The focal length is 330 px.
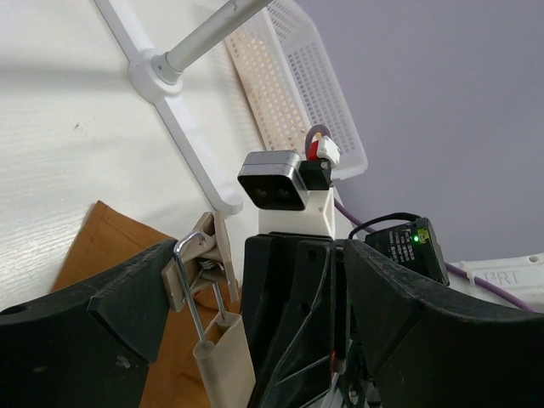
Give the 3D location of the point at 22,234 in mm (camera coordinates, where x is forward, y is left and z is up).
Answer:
(238, 182, -18)

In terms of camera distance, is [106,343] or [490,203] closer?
[106,343]

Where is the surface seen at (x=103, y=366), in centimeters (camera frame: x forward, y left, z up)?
(8.7, 4.5, -4.2)

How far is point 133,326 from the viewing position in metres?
0.10

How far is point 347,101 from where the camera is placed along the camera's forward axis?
0.78 meters

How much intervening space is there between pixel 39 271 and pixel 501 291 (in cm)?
38.8

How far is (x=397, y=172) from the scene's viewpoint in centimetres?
77.6

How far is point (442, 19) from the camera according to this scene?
0.66 meters

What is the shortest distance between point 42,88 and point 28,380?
301 millimetres

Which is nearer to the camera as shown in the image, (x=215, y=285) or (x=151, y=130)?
(x=215, y=285)

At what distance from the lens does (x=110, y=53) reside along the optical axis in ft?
1.17

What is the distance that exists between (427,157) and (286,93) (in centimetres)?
40.5

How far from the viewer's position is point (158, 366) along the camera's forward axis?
0.944 feet

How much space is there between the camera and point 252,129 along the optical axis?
56.1 centimetres

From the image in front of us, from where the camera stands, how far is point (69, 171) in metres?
0.28

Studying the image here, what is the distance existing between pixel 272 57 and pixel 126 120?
10.25 inches

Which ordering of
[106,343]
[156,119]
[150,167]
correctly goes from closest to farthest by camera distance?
[106,343] → [150,167] → [156,119]

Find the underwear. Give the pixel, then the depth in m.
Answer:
(110, 246), 0.287 m
